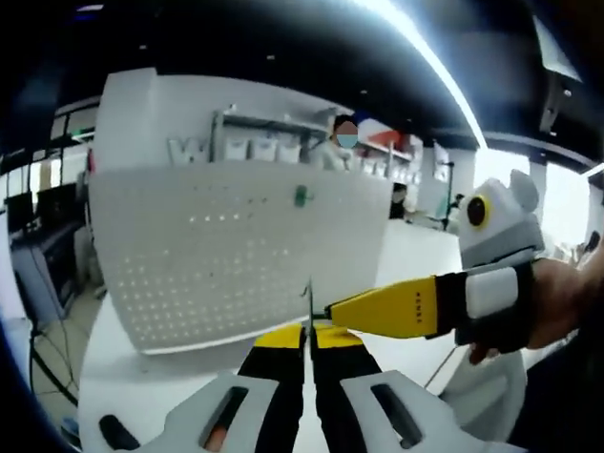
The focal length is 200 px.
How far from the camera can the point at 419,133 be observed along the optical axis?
4.037m

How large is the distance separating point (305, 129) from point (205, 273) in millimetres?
2827

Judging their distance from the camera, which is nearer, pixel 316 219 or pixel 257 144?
pixel 316 219

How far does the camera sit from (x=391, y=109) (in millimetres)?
3231

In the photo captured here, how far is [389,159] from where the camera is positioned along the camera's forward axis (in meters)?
3.550

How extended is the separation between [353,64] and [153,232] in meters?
3.045

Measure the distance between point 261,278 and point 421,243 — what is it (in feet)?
4.077

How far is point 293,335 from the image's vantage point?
9.1 cm

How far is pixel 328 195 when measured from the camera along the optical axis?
17.37 inches

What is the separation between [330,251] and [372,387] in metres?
0.438

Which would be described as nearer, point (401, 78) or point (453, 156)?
point (401, 78)

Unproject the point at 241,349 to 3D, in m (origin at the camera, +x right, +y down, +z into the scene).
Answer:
(-0.133, 0.270, 0.374)

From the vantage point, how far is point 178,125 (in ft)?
6.879

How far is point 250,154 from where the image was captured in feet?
7.179

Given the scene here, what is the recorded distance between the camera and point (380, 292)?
7.9cm

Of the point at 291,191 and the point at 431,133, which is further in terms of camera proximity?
the point at 431,133

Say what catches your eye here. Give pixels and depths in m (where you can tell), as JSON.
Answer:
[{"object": "white pegboard", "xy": [236, 255], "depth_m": 0.358}, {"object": "green clip", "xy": [301, 195], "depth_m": 0.402}, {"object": "mounting plate", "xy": [310, 304]}]

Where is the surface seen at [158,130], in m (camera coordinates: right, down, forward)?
(-1.879, -1.272, 1.951)
